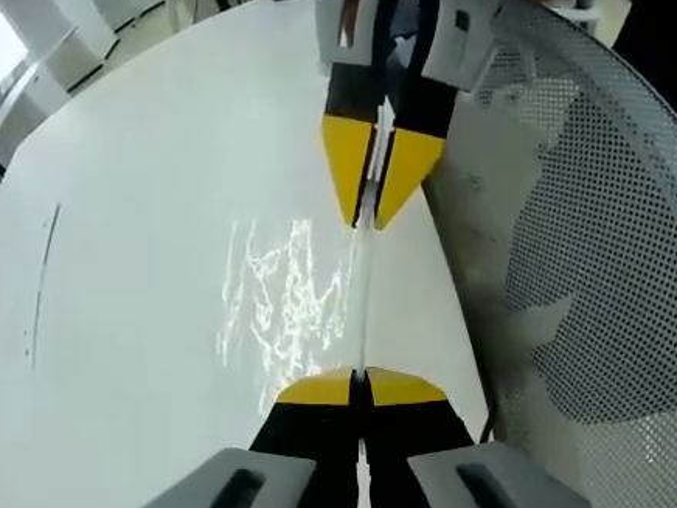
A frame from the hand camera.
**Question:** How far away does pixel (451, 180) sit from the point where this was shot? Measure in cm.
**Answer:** Somewhere near 27 centimeters.

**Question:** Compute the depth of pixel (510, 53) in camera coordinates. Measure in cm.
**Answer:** Around 18 centimeters.

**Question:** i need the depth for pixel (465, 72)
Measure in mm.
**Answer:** Roughly 118 millimeters.

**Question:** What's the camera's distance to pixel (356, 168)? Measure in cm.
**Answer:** Around 14 centimeters.

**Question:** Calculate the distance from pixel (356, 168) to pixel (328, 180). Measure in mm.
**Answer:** About 172 millimeters.

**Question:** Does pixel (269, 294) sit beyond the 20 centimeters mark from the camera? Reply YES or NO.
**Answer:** YES

